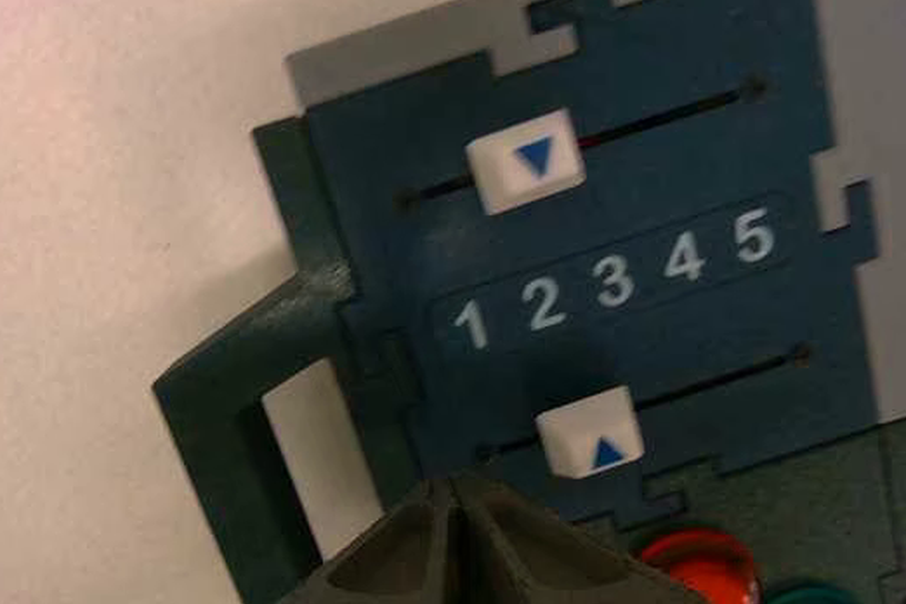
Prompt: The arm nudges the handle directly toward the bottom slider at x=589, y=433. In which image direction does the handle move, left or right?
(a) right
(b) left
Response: (a)

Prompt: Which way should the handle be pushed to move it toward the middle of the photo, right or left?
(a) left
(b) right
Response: (b)

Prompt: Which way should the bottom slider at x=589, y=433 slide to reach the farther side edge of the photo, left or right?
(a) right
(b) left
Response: (b)

